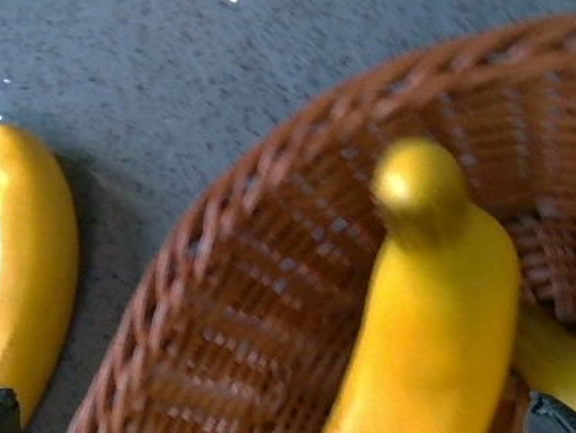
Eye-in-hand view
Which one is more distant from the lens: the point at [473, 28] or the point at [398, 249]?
point at [473, 28]
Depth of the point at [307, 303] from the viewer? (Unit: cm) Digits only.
20
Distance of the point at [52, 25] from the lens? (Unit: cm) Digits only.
29
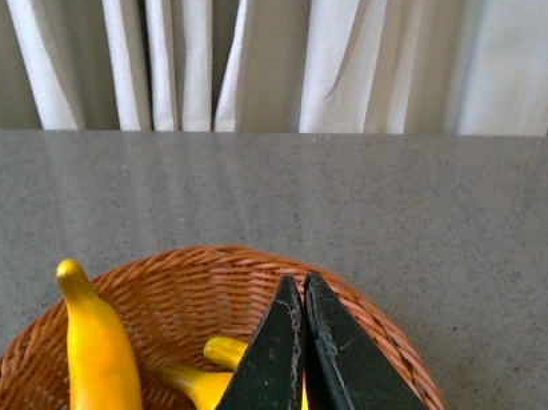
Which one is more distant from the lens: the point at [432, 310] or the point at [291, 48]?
point at [291, 48]
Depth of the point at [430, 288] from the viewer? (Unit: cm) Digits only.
42
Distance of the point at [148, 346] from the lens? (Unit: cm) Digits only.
35
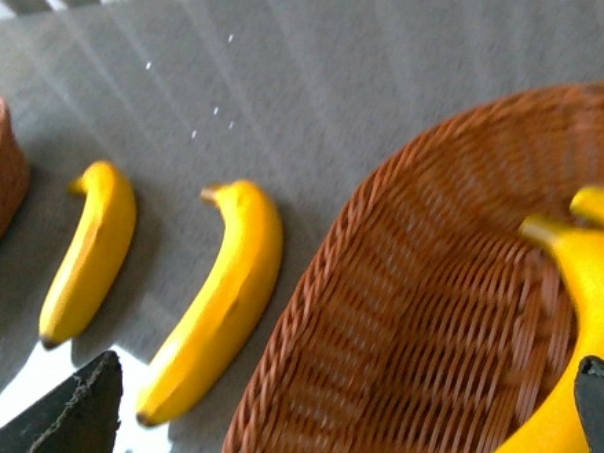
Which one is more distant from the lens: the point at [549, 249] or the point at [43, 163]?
point at [43, 163]
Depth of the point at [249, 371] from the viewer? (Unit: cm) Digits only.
35
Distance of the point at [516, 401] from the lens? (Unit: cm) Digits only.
27
